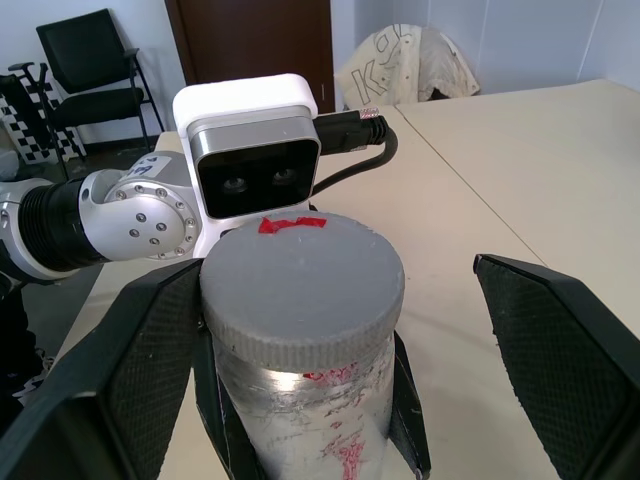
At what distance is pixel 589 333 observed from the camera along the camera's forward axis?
6.2 cm

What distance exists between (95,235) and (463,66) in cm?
109.9

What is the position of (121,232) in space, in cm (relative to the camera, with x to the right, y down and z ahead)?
(-10.6, -0.4, 21.6)

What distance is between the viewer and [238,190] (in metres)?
0.137

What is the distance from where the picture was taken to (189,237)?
0.225 meters

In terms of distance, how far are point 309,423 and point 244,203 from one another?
0.083 meters

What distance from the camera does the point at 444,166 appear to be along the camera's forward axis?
0.489 metres

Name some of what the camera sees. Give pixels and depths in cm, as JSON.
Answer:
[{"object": "lid", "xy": [303, 284], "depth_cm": 8.3}, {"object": "jar", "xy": [301, 399], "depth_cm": 8.2}]

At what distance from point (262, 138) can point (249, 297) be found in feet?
0.191

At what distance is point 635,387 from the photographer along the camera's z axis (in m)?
0.054

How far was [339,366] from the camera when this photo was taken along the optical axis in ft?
0.249

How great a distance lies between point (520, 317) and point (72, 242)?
228 millimetres

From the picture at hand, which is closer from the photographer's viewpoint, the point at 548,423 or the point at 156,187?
the point at 548,423

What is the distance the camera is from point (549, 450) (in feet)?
0.236

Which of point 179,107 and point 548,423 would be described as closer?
point 548,423

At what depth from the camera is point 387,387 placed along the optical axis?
97 millimetres

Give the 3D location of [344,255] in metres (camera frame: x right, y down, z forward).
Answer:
(0.007, 0.004, 0.090)

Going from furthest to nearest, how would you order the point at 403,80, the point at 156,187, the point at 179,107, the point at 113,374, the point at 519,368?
the point at 403,80 → the point at 156,187 → the point at 179,107 → the point at 519,368 → the point at 113,374
